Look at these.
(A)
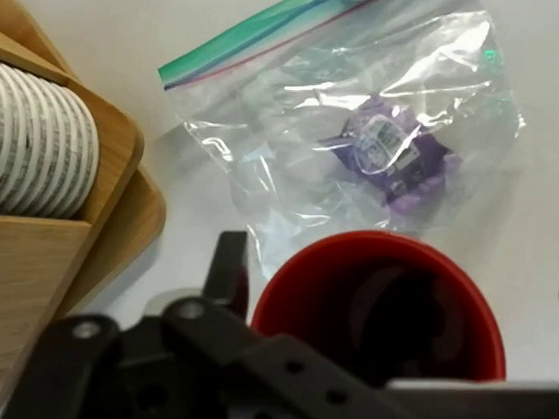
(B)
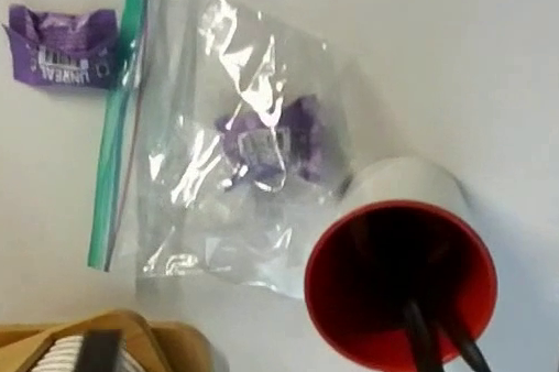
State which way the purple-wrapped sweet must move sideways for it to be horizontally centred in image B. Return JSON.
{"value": "right"}

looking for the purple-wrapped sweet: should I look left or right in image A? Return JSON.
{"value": "right"}

